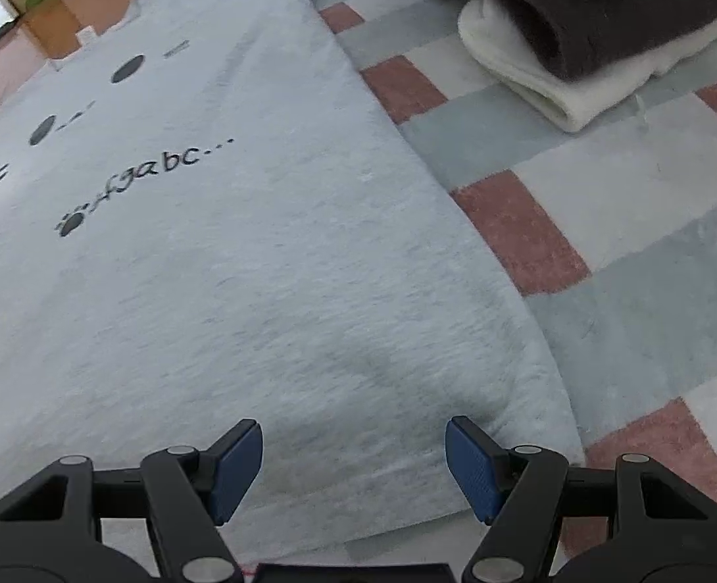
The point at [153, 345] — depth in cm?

Approximately 22.5 centimeters

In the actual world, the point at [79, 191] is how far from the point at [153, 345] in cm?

Approximately 18.5 centimeters

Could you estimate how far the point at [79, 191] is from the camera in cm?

Approximately 32.9 centimeters

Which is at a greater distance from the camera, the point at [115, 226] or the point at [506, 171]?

The point at [115, 226]

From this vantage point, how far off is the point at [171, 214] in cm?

Approximately 27.5 centimeters

